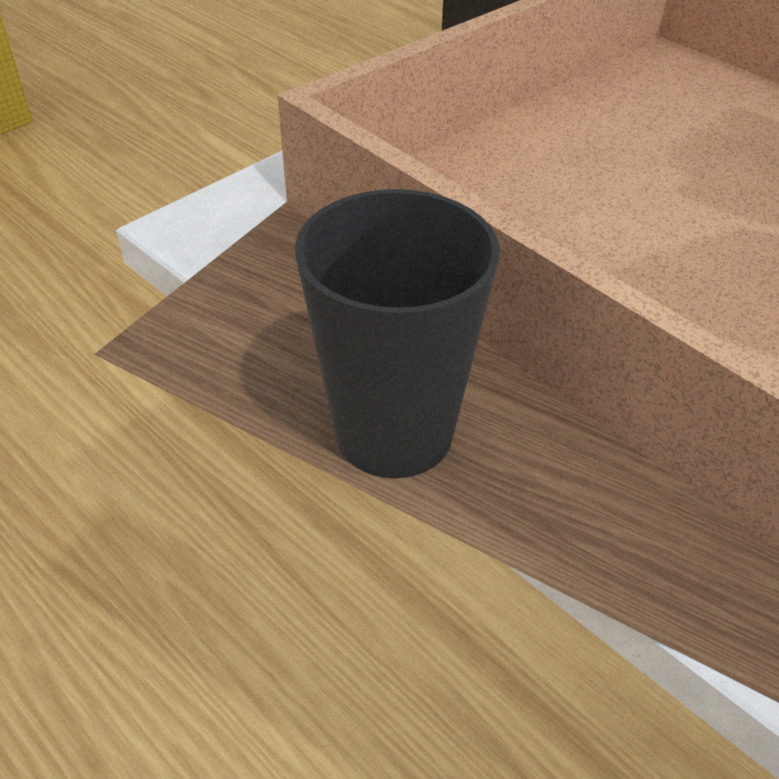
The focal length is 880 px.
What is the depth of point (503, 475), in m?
0.419
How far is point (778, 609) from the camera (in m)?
0.370
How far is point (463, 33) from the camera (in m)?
0.585
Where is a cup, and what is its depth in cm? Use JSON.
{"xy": [393, 350], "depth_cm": 34.5}
